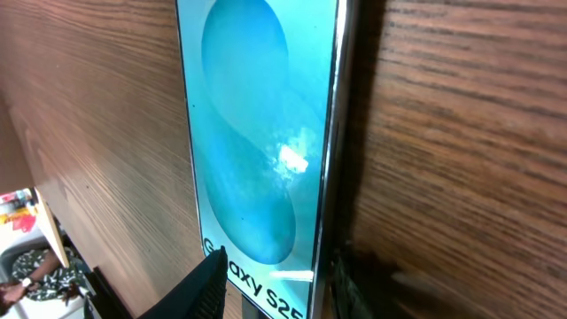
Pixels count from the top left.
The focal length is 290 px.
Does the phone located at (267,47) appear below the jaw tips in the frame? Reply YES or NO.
NO
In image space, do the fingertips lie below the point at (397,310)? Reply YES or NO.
NO
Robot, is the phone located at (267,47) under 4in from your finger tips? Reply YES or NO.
YES
